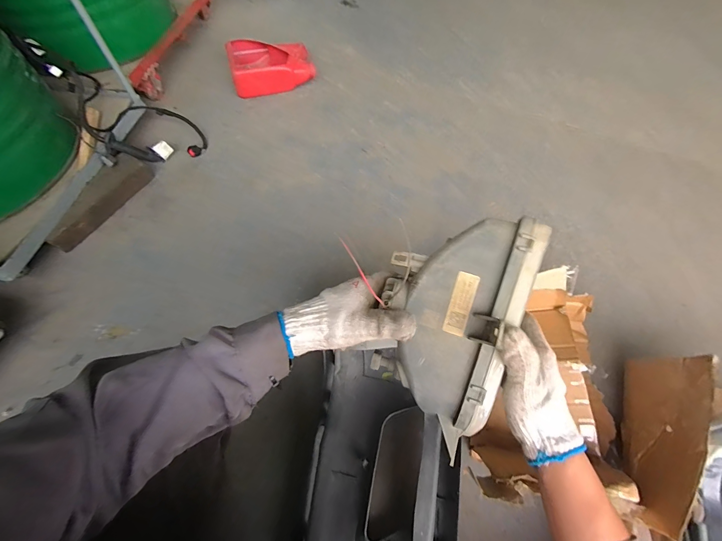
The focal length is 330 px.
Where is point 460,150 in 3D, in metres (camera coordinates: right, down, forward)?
(0.323, -0.392, 1.073)

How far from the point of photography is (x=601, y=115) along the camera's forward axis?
1.171 metres

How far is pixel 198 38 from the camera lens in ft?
4.358

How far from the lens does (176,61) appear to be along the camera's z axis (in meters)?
1.247

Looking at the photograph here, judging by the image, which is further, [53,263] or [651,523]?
[53,263]

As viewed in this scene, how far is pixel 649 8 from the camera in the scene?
1564mm

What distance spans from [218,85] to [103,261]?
2.653ft

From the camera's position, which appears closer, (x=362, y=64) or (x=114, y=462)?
(x=114, y=462)

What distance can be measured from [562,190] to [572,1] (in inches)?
50.53

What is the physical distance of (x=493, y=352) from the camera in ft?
0.983

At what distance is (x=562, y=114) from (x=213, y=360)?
136.1 cm

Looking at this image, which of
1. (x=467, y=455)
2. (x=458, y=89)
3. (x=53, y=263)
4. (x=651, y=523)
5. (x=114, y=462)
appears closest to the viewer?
(x=114, y=462)

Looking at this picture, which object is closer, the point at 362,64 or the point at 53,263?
the point at 53,263

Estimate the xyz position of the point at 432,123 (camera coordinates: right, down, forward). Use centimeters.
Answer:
(24.9, -51.2, 114.5)

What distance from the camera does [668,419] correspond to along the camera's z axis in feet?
1.826

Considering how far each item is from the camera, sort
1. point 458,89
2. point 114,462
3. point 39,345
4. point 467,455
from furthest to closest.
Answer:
point 458,89 → point 39,345 → point 467,455 → point 114,462

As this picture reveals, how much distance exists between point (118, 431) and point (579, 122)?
1.449 metres

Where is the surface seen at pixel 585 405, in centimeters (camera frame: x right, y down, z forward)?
(41.4, 25.0, 60.8)

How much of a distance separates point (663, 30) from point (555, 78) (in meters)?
0.696

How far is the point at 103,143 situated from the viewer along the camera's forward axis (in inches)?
35.76

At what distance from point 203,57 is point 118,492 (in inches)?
61.11

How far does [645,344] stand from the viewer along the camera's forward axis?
2.537 feet

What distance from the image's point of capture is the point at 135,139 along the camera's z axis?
0.971 meters
